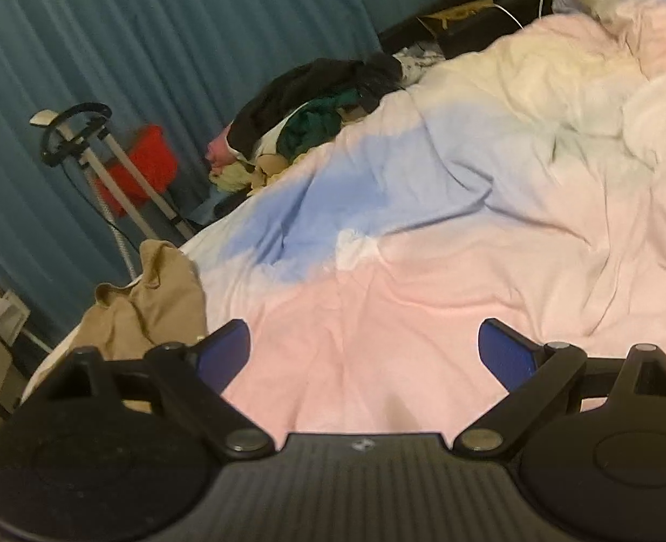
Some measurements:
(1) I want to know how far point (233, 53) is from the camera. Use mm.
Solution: Somewhere near 1405 millimeters.
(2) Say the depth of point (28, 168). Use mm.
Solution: Roughly 1349 millimeters.
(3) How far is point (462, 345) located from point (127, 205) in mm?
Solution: About 1121 millimeters, straight-line.
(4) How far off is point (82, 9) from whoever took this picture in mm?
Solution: It's 1126 millimeters away.
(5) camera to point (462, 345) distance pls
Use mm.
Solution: Its depth is about 272 millimeters.
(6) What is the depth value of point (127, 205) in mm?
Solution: Roughly 1096 millimeters.
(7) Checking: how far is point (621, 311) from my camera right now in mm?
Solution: 219 millimeters from the camera.
